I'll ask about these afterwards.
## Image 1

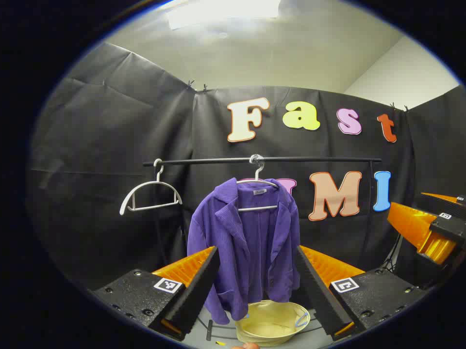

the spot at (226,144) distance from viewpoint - 81.8 centimeters.
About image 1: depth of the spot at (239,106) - 81.5 centimeters.
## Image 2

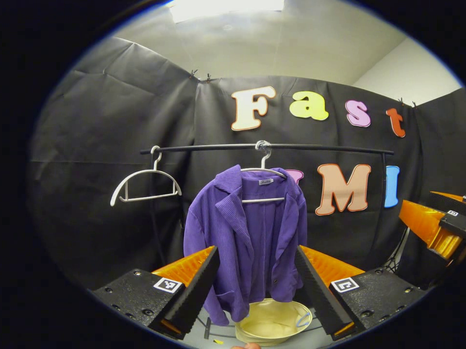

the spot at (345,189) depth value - 63.2 centimeters.
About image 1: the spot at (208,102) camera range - 89.0 centimeters.
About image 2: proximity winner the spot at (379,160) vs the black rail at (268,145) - The black rail at (268,145).
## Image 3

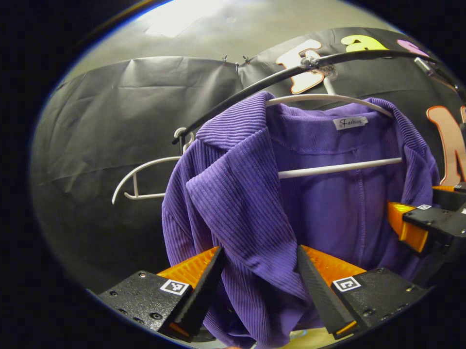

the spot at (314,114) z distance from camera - 15.4 centimeters.
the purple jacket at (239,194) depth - 11.3 centimeters.
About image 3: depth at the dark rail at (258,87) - 20.6 centimeters.
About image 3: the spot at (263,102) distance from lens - 12.3 centimeters.
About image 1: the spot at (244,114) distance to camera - 79.9 centimeters.
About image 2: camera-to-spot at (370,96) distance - 61.3 centimeters.
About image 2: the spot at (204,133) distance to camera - 80.6 centimeters.
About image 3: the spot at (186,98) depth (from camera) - 56.0 centimeters.
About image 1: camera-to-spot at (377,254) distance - 48.9 centimeters.
